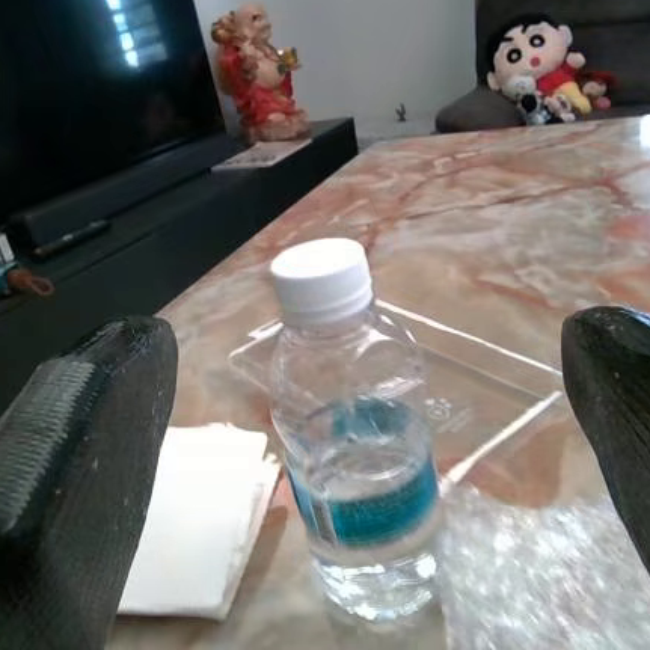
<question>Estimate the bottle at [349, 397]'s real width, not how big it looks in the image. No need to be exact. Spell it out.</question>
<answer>Five centimetres.</answer>
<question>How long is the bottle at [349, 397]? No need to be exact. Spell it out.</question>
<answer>Fourteen centimetres.</answer>
